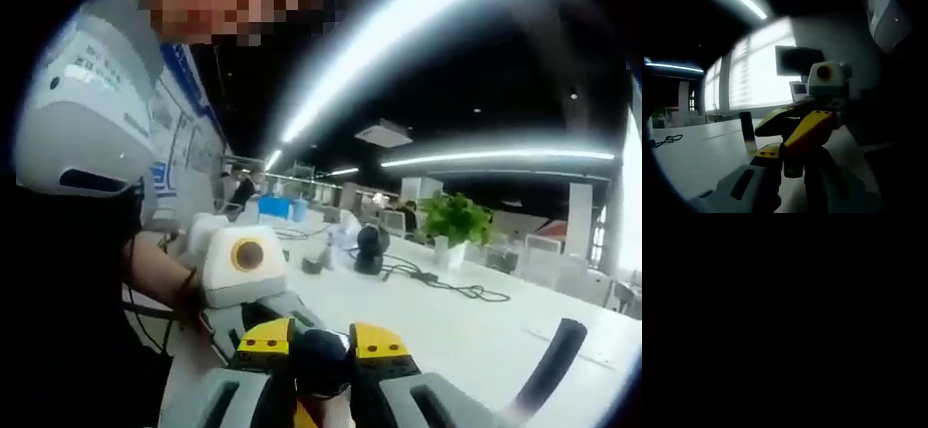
**Question:** As seen in the photo, which lies farther from the camera: the point at (x=815, y=118) or the small pale cosmetic bottle at (x=748, y=135)?
**Answer:** small pale cosmetic bottle at (x=748, y=135)

**Question:** how far away is the point at (x=810, y=28) from the camera in this shot
I need it in cm.
**Answer:** 118.8

**Question:** From the camera's point of view, which is nearer: the point at (x=841, y=152) or the point at (x=773, y=96)?
**Answer:** point at (x=841, y=152)

